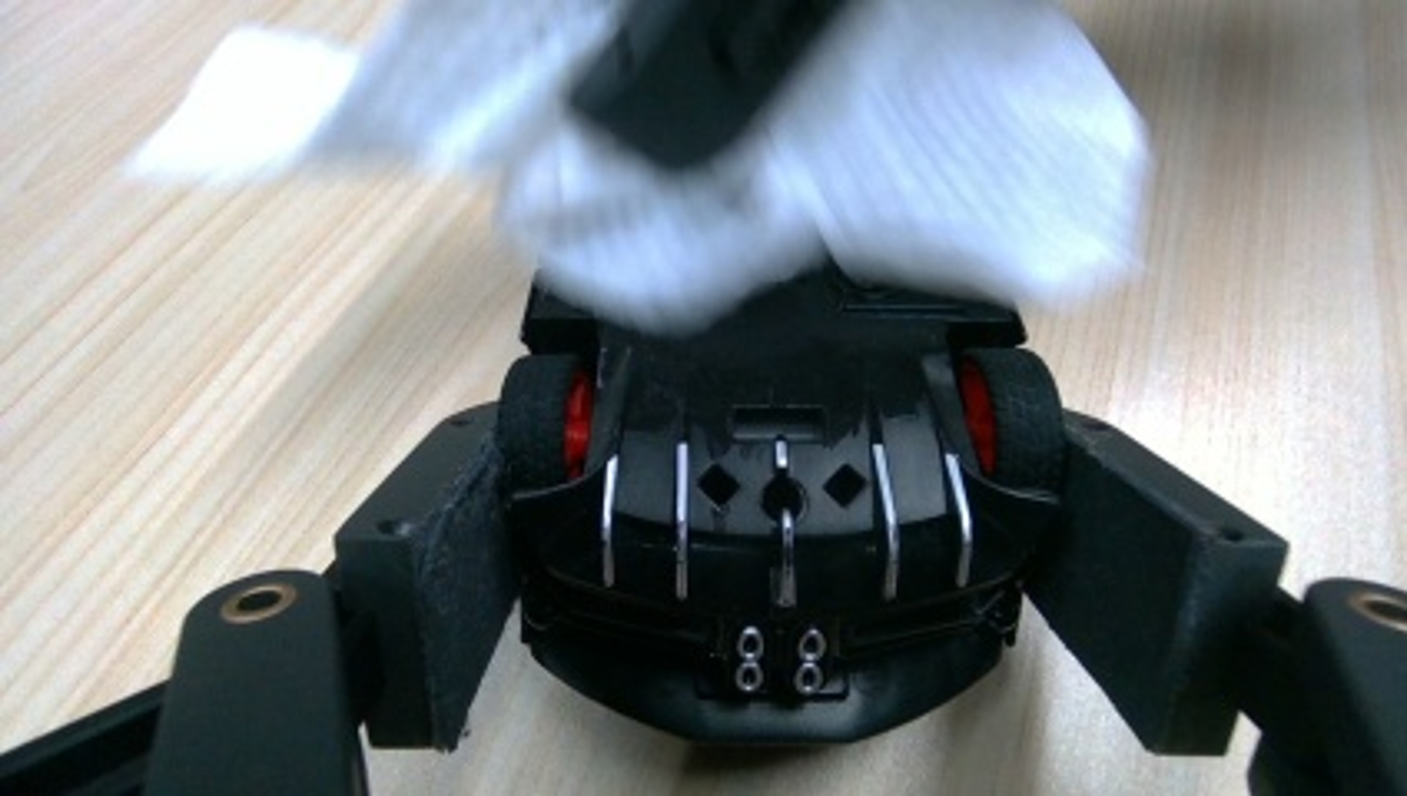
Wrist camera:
Measure the width of the black toy car near (784, 472) from the image.

6 cm

Can you tell how far the white wipe near (940, 157) is from the camera?

9 cm

